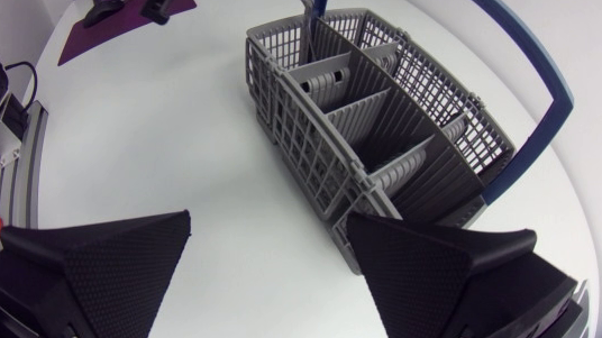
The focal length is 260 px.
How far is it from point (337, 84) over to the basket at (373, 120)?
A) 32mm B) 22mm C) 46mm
C
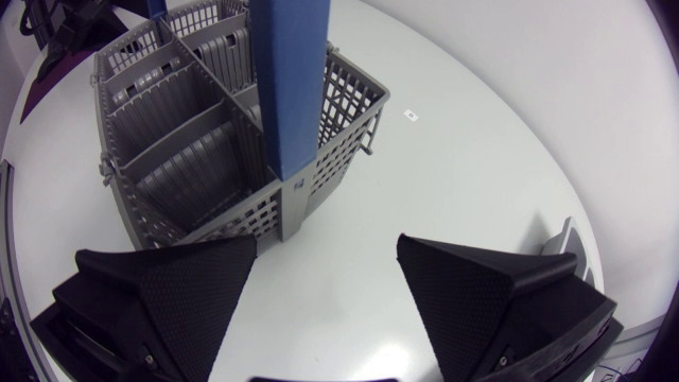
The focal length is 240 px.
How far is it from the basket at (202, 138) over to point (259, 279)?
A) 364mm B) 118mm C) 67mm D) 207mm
B
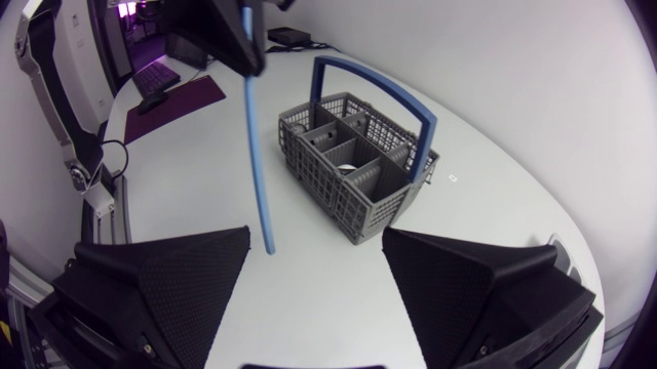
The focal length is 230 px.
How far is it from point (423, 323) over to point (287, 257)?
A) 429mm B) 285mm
B
